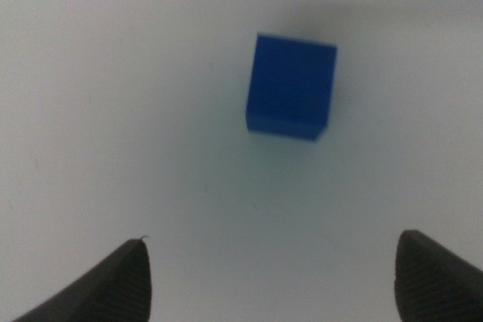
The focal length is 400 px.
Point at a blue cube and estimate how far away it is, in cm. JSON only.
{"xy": [291, 86], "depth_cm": 23.7}
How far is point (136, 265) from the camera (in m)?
0.11
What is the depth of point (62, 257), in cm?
27.3
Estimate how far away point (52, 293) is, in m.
0.27
